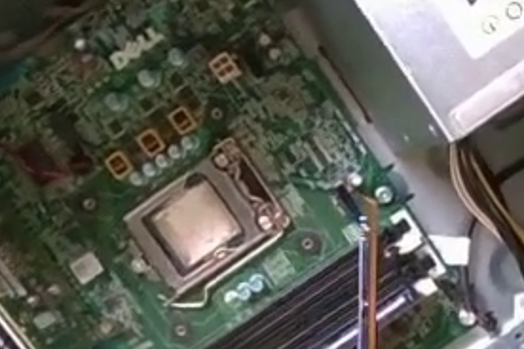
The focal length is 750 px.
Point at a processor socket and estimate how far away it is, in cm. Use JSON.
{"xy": [204, 224], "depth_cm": 35.9}
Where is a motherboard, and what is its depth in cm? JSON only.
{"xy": [103, 239], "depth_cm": 36.5}
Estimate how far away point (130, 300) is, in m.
0.369
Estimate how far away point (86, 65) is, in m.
0.354
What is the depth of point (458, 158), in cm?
34.9
